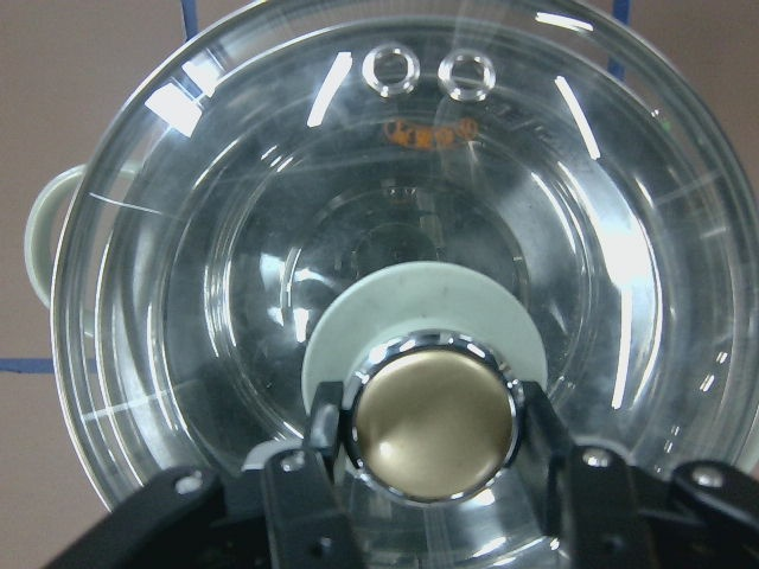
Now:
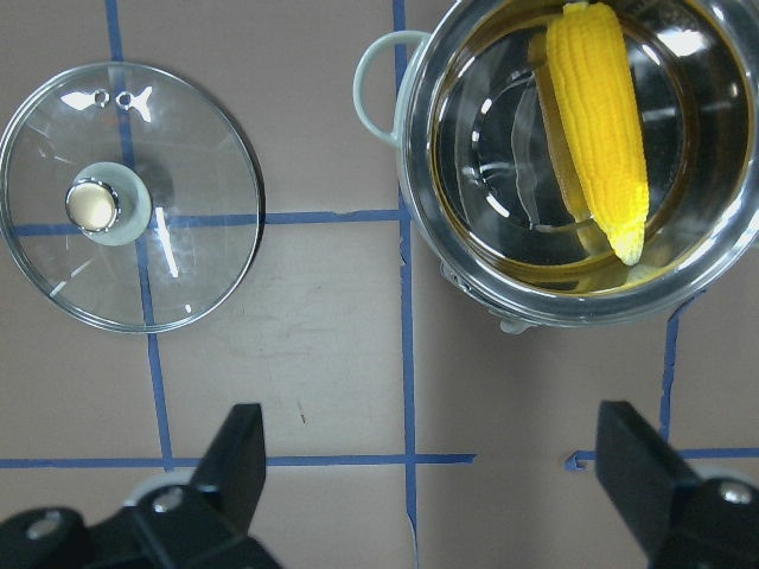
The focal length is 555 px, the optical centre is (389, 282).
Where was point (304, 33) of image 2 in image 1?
[63, 113]
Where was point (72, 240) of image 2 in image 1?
out of view
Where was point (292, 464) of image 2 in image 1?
out of view
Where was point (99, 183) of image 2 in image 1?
out of view
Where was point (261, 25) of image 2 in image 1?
[1, 99]
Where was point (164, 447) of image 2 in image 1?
out of view
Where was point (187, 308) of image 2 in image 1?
out of view
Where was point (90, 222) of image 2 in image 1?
out of view
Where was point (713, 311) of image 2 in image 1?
hidden
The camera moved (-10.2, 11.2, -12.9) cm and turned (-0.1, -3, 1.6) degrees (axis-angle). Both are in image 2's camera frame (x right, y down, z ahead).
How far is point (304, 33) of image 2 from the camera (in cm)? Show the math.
Match in image 1: (63, 113)
Lens distortion: small
Corrected for the turn = (63, 113) rotated by (0.1, 3, -1.6) degrees = (96, 125)
Shift in x = 96 − 304 = -208 px
Pixels from centre = 96 − 389 = -293 px
Depth = (focal length × move right − pixels from centre × move ahead) ÷ shift = (555 × (-10.2) − (-293) × (-12.9)) ÷ (-208) = (-5661 − 3779.7) ÷ (-208) = -9440.7 ÷ (-208) = 45.4 cm
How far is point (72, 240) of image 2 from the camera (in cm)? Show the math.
Match in image 1: out of view, so can't triangulate
Estimated depth ≈ 50.0 cm
